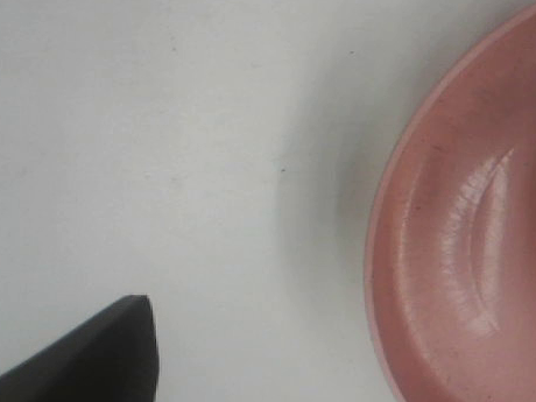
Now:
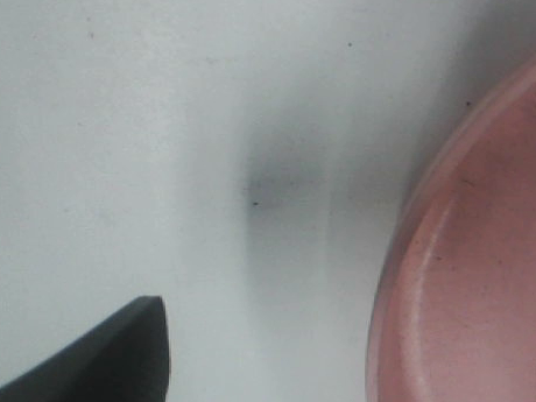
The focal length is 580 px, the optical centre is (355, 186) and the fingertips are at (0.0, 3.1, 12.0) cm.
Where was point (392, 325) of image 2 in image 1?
[383, 259]
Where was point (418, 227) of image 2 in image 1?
[402, 180]
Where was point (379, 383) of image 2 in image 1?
[375, 308]
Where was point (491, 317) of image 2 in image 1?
[459, 256]
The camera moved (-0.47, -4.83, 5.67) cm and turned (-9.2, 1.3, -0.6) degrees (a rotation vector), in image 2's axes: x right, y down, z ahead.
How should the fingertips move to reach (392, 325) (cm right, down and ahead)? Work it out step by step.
In image 1: (383, 259)
Lens distortion: small
Without the rotation = (383, 259) rotated by (9.2, -1.3, 0.6) degrees = (369, 166)
Parallax in y = 166 − 325 = -159 px
Pixels from centre = 166 − 186 = -20 px
Depth = (focal length × move down − pixels from centre × move ahead) ÷ parallax = (580 × (-4.83) − (-20) × 5.67) ÷ (-159) = (-2801.4 − (-113.4)) ÷ (-159) = -2688 ÷ (-159) = 16.9 cm
Right of the camera = (x − centre x) × depth ÷ focal length = (392 − 355) × 16.9 ÷ 580 = 1.1 cm
Down from the camera = (y − centre y) × depth ÷ focal length = (325 − 186) × 16.9 ÷ 580 = 4.1 cm
Offset = (right, down, depth) − fingertips = (1.1, 4.1, 16.9) − (0.0, 3.1, 12.0) = (1.1, 1.0, 4.9) cm
Would closing now pinch that exact spot? no
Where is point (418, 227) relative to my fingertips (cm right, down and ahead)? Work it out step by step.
In image 1: (402, 180)
Lens distortion: small
Without the rotation = (402, 180) rotated by (9.2, -1.3, 0.6) degrees = (390, 86)
Parallax in y = 86 − 227 = -141 px
Pixels from centre = 86 − 186 = -100 px
Depth = (focal length × move down − pixels from centre × move ahead) ÷ parallax = (580 × (-4.83) − (-100) × 5.67) ÷ (-141) = (-2801.4 − (-567)) ÷ (-141) = -2234.4 ÷ (-141) = 15.8 cm
Right of the camera = (x − centre x) × depth ÷ focal length = (418 − 355) × 15.8 ÷ 580 = 1.7 cm
Down from the camera = (y − centre y) × depth ÷ focal length = (227 − 186) × 15.8 ÷ 580 = 1.1 cm
Offset = (right, down, depth) − fingertips = (1.7, 1.1, 15.8) − (0.0, 3.1, 12.0) = (1.7, -2.0, 3.8) cm
Would closing now pinch that exact spot? no
